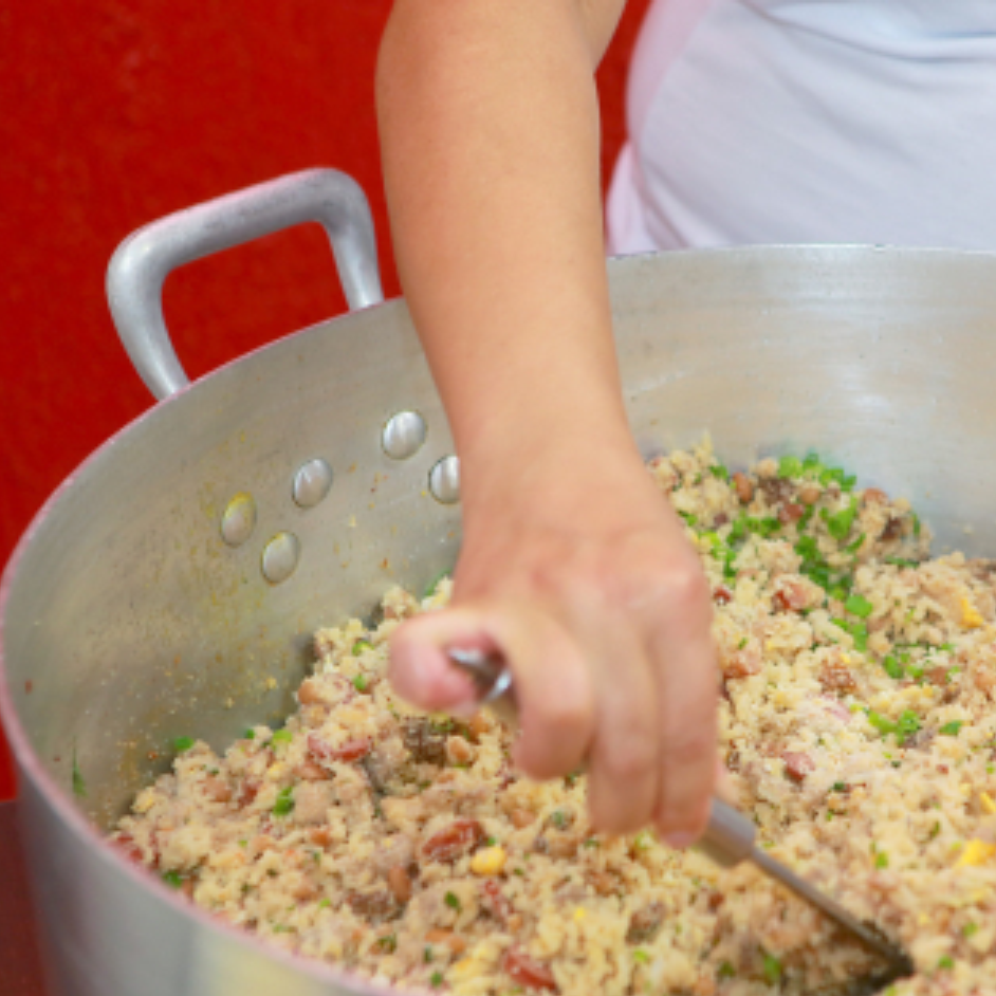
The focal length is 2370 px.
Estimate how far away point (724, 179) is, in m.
1.107
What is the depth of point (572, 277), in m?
0.773
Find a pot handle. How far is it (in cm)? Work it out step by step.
Location: (233, 233)
Endpoints: (109, 309), (366, 198)
Size in pixels = √((366 - 109)² + (309 - 198)²) = 280 px
True size ≈ 10.2 cm
Depth = focal length × true size / size in pixels = 2370 × 10.2 / 280 = 86.3 cm
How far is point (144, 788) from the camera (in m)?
0.880
